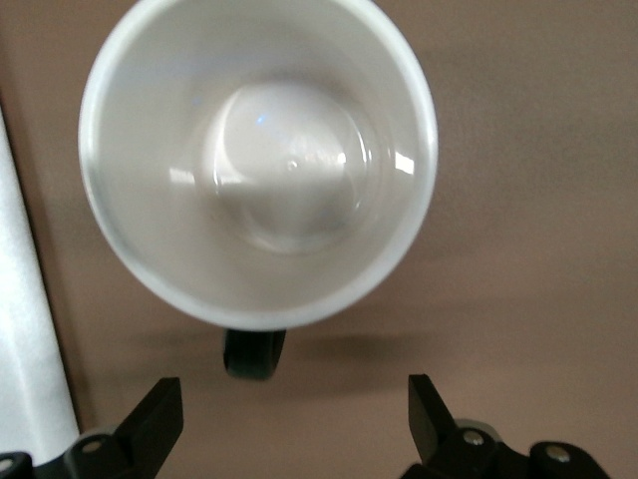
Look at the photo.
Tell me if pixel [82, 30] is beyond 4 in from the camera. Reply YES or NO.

YES.

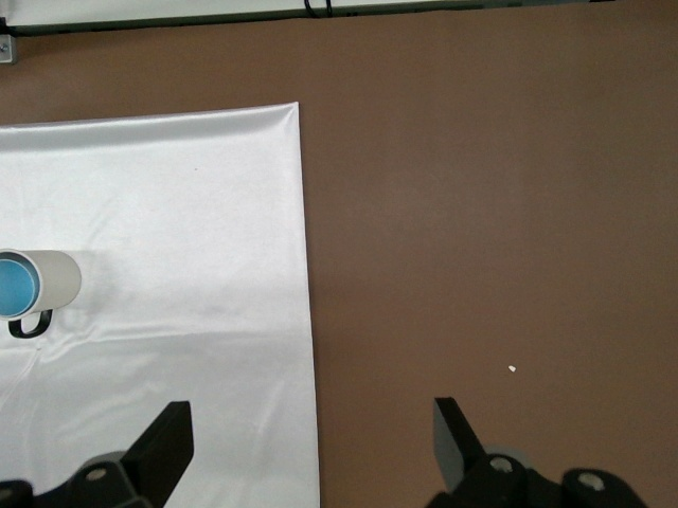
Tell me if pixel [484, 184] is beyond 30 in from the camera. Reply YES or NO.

NO.

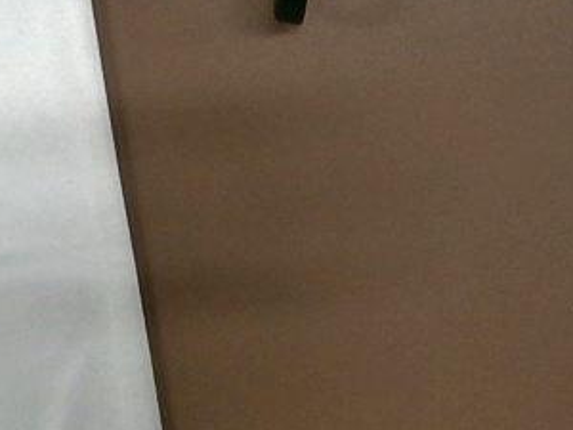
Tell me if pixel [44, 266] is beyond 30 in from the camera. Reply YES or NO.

NO.

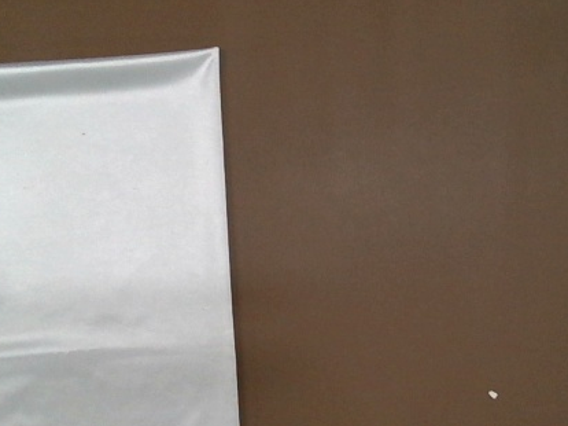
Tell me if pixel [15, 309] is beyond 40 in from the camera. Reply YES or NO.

NO.

